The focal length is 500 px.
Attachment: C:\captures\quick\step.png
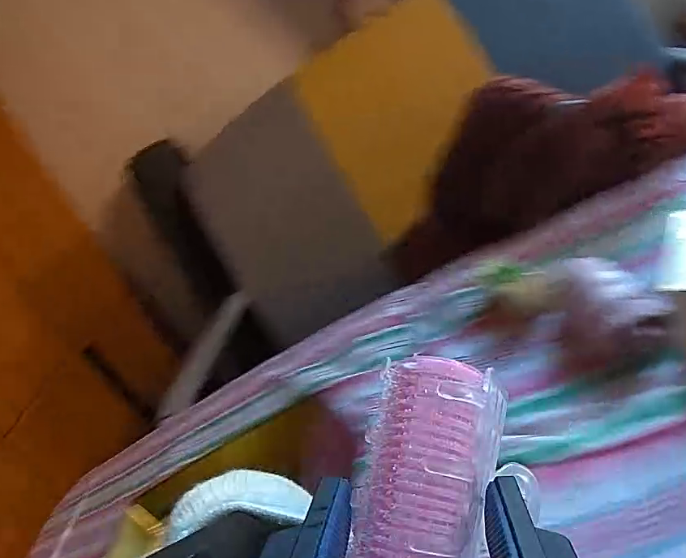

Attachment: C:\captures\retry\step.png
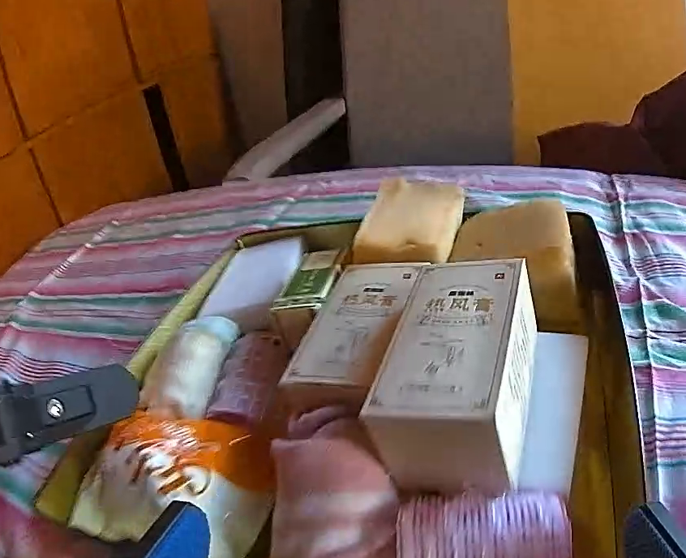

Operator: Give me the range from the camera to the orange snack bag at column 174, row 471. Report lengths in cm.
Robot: The depth of the orange snack bag at column 174, row 471 is 19.9 cm.
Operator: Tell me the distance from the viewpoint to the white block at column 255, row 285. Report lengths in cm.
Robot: The scene depth at the white block at column 255, row 285 is 33.0 cm.
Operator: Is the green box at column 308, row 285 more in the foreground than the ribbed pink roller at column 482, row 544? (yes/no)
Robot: no
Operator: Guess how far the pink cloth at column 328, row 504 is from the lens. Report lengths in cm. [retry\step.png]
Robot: From where the picture was taken, the pink cloth at column 328, row 504 is about 17.3 cm away.
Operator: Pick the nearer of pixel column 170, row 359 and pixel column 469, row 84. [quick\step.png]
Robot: Between pixel column 170, row 359 and pixel column 469, row 84, the one that comes first in depth is pixel column 469, row 84.
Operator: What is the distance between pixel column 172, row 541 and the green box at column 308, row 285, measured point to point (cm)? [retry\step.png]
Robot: The straight-line distance between pixel column 172, row 541 and the green box at column 308, row 285 is 20.3 cm.
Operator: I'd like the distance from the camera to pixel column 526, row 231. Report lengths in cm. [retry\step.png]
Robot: The z-distance from the camera to pixel column 526, row 231 is 27.1 cm.
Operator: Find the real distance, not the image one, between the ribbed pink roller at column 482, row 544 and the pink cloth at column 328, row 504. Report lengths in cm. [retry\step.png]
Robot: The straight-line distance between the ribbed pink roller at column 482, row 544 and the pink cloth at column 328, row 504 is 5.9 cm.
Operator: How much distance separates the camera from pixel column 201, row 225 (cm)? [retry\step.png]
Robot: The depth of pixel column 201, row 225 is 58.0 cm.
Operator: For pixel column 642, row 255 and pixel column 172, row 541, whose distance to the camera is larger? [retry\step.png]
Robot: Between pixel column 642, row 255 and pixel column 172, row 541, the one lying at greater depth is pixel column 642, row 255.
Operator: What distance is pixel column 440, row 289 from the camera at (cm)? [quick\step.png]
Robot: The range from the camera to pixel column 440, row 289 is 49.2 cm.
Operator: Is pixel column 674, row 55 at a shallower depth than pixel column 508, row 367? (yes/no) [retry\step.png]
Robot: no
